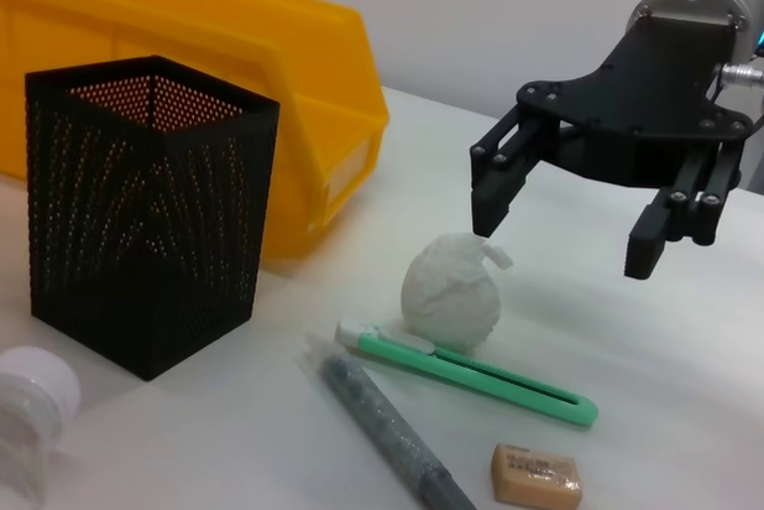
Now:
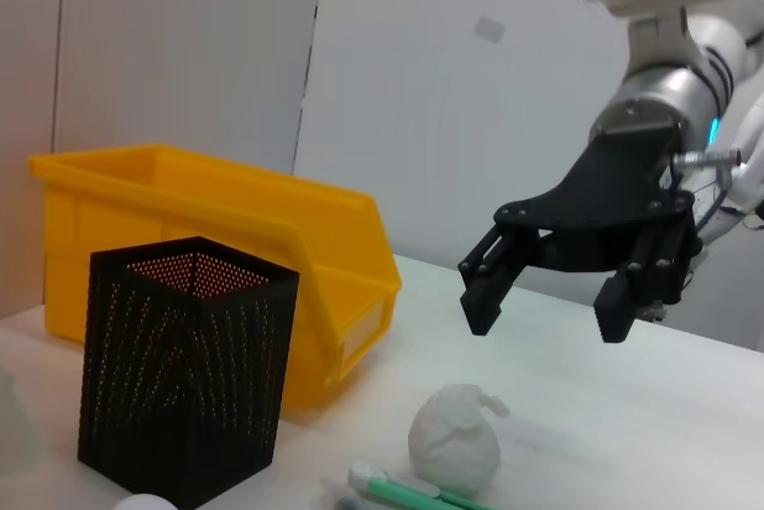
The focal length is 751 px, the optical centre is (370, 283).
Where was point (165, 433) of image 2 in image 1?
[129, 289]
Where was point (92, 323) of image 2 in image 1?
[33, 160]
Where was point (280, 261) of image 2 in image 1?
[255, 88]
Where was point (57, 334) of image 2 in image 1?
[0, 170]
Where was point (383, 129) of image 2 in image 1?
out of view
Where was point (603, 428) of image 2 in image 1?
[602, 276]
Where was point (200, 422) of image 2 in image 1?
[169, 277]
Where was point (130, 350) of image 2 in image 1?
[81, 193]
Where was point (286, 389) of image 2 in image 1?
[264, 235]
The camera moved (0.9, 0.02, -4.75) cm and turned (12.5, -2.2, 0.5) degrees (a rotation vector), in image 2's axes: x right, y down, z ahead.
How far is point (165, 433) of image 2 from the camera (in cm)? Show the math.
Match in image 1: (129, 289)
Lens distortion: small
With the camera's turn undone = (129, 289) rotated by (-12.5, 2.2, -0.5) degrees = (155, 457)
Disparity in y = 457 - 433 = 24 px
Pixels from centre = 457 - 283 = 174 px
Depth = (focal length × move down - pixels from centre × move ahead) / disparity = (751 × 0.02 - 174 × (-4.75)) / 24 = (15.02 - (-826.5)) / 24 = 841.52 / 24 = 35.1 cm
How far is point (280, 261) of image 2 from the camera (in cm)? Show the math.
Match in image 1: (255, 88)
Lens distortion: small
With the camera's turn undone = (255, 88) rotated by (-12.5, 2.2, -0.5) degrees = (287, 257)
Disparity in x = 287 - 280 = 7 px, too small to triangulate
Depth ≈ 43.5 cm
